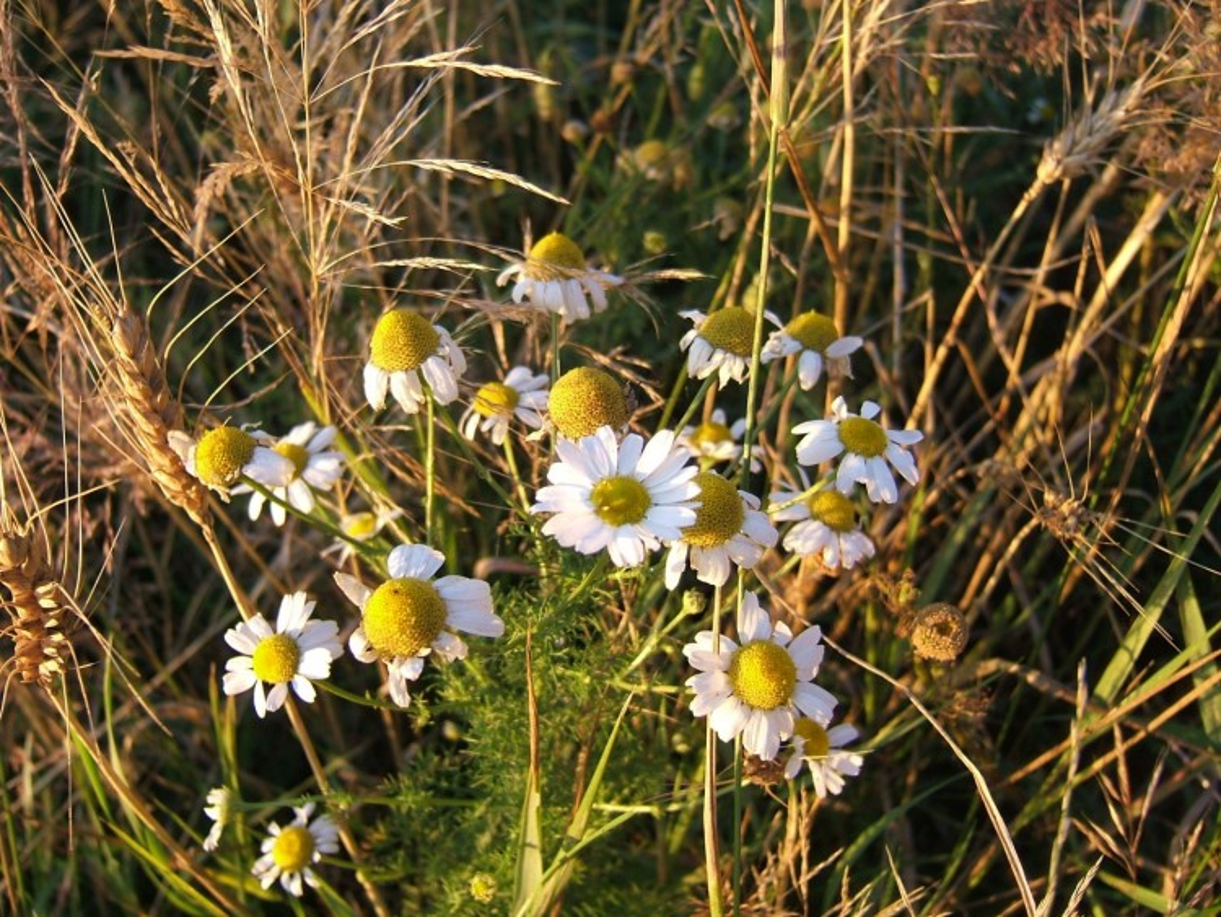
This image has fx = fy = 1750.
Query: Using depth, how far is the daisy flower near (417, 616) from the yellow disc floret near (404, 618)? Reply in plain English.
Result: Approximately 0.2 centimetres.
Query: I'm about to grab the daisy flower near (417, 616). How wide is it? Reply in plain English.
Result: About 2.4 centimetres, judging by the image.
Query: What gripper opening do I need for the yellow disc floret near (404, 618)? Reply in plain English.
Result: Best guess: 1.2 centimetres.
Query: Find the depth of the daisy flower near (417, 616). Reply in plain English.
Result: It's roughly 27.8 centimetres from the lens.
